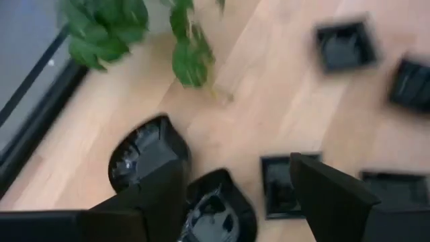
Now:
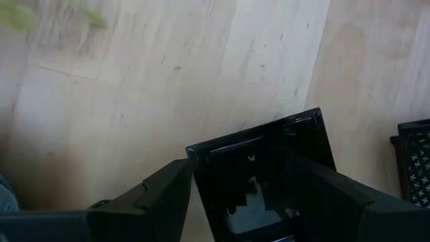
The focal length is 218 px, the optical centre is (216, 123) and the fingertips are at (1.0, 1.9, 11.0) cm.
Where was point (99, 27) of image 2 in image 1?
[231, 101]
